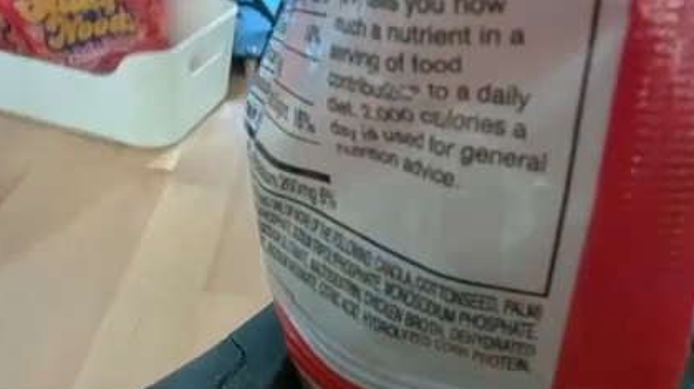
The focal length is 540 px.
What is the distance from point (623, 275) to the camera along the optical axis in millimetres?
51

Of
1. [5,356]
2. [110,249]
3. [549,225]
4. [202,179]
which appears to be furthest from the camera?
[202,179]

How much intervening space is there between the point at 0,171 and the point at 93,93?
8.1 centimetres

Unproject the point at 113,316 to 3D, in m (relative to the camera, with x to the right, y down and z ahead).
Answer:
(-0.125, 0.066, 0.292)

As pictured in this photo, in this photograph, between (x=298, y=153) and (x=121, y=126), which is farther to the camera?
(x=121, y=126)

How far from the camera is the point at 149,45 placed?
45.8cm

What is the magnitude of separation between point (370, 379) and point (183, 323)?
0.826 ft

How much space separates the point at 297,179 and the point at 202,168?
35.6 centimetres

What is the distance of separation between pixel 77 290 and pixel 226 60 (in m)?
0.235

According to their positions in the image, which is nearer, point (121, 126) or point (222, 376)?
point (222, 376)

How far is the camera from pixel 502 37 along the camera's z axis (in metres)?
0.053

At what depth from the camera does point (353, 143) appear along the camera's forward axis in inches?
2.44

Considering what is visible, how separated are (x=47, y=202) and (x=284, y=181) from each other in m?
0.344

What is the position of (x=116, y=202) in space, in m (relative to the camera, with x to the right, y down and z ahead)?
(-0.154, 0.006, 0.366)

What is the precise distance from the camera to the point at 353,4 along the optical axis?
2.39 inches

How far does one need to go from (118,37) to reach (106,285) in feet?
0.730

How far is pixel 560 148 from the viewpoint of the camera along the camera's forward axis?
52 millimetres

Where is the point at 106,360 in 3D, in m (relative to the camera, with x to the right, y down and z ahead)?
(-0.120, 0.083, 0.272)

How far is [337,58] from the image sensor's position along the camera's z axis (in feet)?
0.205

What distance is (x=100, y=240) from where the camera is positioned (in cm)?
33.6

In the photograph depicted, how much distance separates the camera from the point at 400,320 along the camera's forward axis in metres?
0.061

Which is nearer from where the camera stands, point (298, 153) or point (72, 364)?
point (298, 153)

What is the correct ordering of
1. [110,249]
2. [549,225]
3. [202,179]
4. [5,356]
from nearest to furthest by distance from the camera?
[549,225] → [5,356] → [110,249] → [202,179]
